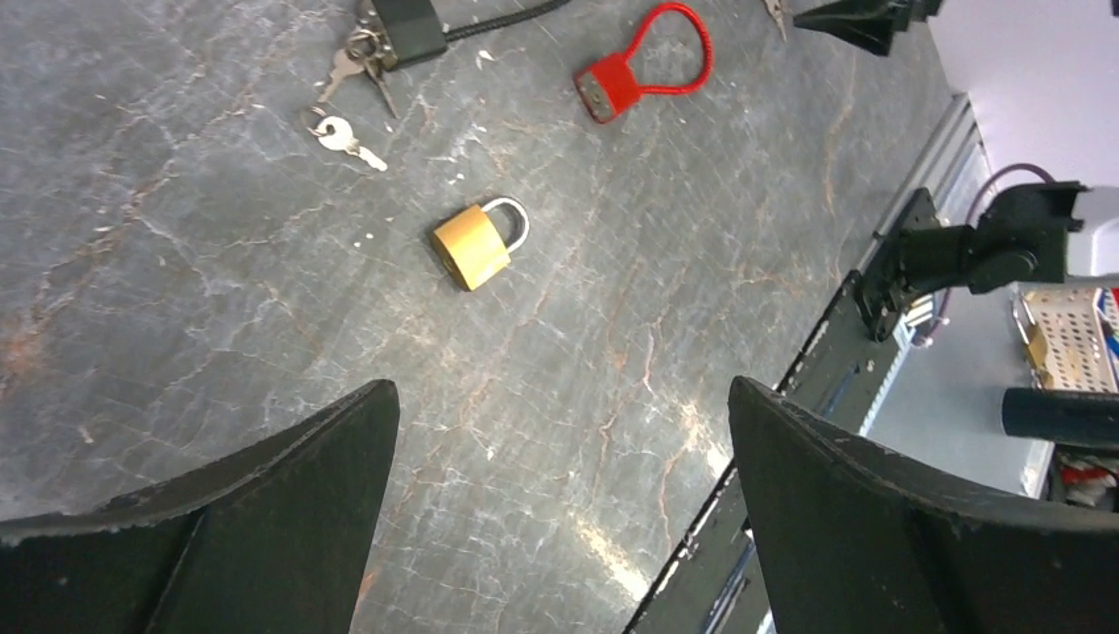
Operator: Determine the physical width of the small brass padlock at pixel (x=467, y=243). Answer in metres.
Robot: 0.036 m
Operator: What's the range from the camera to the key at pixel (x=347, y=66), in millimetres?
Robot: 271 mm
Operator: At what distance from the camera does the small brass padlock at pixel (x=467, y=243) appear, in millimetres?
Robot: 293 mm
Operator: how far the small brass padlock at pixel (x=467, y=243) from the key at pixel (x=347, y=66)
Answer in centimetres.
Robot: 10.0 cm
